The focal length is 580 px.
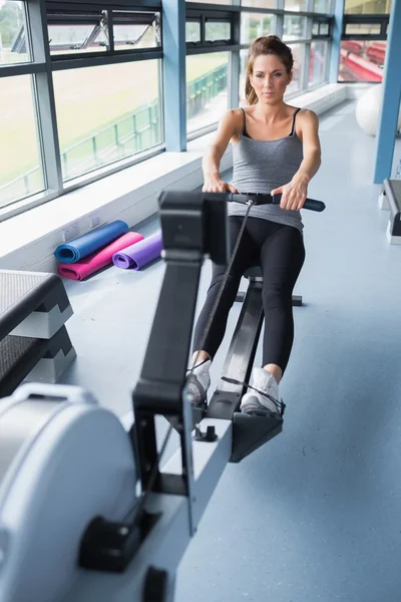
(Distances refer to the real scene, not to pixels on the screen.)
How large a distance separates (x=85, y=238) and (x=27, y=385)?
280 centimetres

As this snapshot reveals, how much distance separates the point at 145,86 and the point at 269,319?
14.6ft

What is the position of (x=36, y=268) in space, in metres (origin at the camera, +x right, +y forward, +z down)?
(-0.98, 3.46, -0.19)

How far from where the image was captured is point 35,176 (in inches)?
167

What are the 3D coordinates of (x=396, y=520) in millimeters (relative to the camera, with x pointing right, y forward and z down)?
(578, 1712, 646)

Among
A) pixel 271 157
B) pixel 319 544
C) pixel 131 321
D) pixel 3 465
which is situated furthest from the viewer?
pixel 131 321

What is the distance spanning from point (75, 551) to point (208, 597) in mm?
759

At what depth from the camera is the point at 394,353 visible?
8.71 feet

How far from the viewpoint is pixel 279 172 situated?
7.65 ft

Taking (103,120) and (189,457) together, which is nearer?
(189,457)

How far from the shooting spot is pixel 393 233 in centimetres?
399

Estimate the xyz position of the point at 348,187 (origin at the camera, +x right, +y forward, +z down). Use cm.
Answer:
(138, 542, -106)

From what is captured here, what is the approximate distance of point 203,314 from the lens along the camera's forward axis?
82.7 inches

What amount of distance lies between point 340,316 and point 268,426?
1434mm

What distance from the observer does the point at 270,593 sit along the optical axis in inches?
58.2

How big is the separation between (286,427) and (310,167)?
0.95 m

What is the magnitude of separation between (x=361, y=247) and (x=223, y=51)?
3.70m

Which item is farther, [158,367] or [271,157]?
[271,157]

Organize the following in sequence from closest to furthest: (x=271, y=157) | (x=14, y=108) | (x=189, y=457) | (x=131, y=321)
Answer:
(x=189, y=457)
(x=271, y=157)
(x=131, y=321)
(x=14, y=108)

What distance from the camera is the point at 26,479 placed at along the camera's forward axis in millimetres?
768

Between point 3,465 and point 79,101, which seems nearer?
point 3,465

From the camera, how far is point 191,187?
213 inches

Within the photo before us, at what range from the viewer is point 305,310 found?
3.08 metres
